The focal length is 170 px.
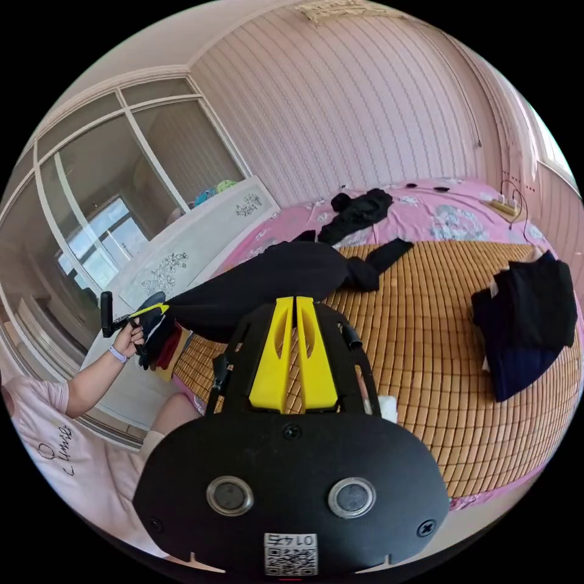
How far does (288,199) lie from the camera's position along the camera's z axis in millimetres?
1766

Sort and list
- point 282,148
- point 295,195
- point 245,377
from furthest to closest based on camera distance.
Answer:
point 295,195
point 282,148
point 245,377

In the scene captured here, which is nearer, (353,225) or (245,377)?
(245,377)

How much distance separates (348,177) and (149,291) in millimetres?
1946

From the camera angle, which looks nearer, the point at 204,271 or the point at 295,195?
the point at 204,271

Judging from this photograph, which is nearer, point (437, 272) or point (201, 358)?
point (437, 272)

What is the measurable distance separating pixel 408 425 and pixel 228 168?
7.825 ft

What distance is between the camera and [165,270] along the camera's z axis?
1000 millimetres

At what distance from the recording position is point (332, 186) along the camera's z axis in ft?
4.930

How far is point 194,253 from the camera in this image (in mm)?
1170

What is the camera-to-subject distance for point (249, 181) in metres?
1.561

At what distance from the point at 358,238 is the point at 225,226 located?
1.145 metres

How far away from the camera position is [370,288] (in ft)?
1.731

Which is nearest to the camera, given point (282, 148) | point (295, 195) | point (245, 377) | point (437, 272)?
point (245, 377)

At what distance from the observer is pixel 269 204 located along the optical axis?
1776 mm

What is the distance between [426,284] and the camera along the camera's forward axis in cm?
44.6

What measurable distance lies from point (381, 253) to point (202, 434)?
2.318ft

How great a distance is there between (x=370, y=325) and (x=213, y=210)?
4.875 ft

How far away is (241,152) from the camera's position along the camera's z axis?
1.474 metres

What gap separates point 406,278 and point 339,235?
0.445 m

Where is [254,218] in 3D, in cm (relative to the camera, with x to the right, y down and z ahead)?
(-38.5, -81.1, 161.5)

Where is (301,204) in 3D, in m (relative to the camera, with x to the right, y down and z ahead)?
(0.101, -1.019, 1.706)

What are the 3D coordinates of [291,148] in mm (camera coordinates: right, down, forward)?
(-5, -1491, 1322)
